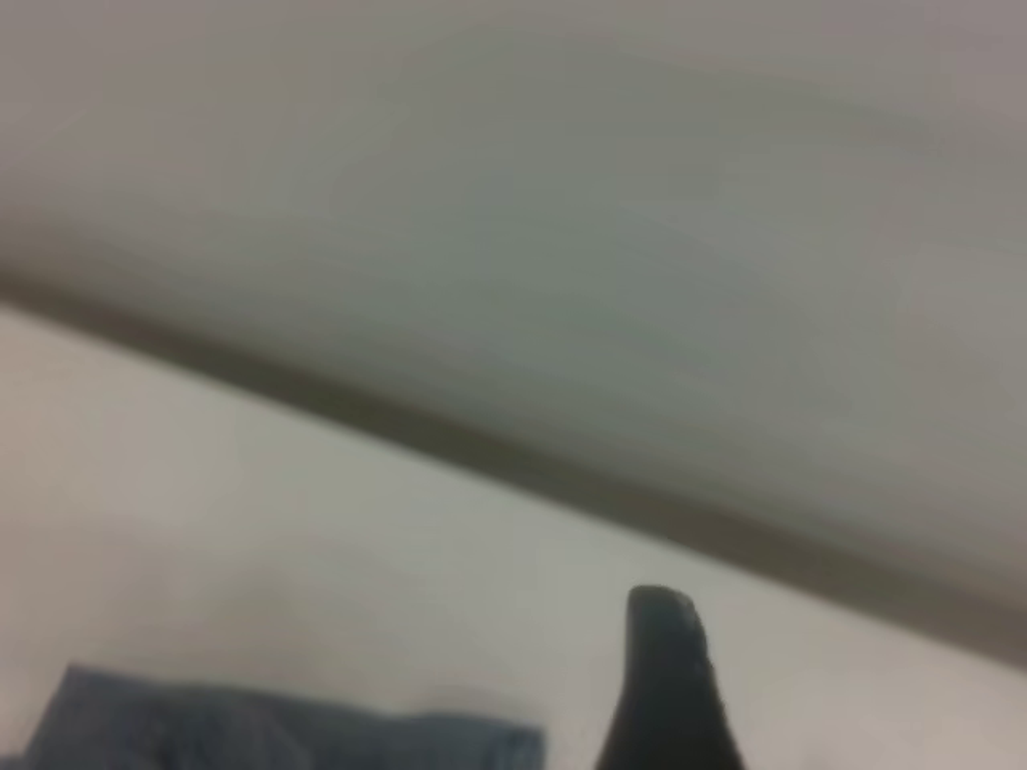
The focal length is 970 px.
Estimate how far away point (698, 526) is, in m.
0.600
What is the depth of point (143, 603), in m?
0.541
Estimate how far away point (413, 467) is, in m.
0.572
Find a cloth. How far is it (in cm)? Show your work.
Position in the image: (105, 721)
Opposite edges: (42, 718), (487, 718)
Span in pixels = 487 - 42 = 445 px
Physical span ≈ 23.1 cm
Depth = focal length · physical span / span in pixels = 970 · 23.1 / 445 = 50.4 cm
